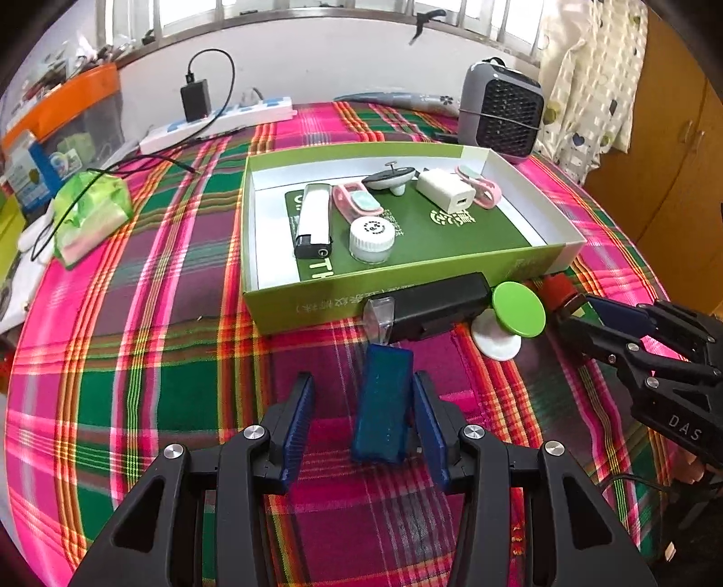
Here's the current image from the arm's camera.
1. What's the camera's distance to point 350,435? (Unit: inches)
4.5 in
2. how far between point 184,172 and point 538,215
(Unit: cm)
37.1 cm
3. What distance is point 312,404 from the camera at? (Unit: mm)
116 mm
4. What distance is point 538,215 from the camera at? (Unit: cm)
20.4 cm
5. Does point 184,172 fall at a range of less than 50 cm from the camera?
yes
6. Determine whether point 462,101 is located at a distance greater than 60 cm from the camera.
no
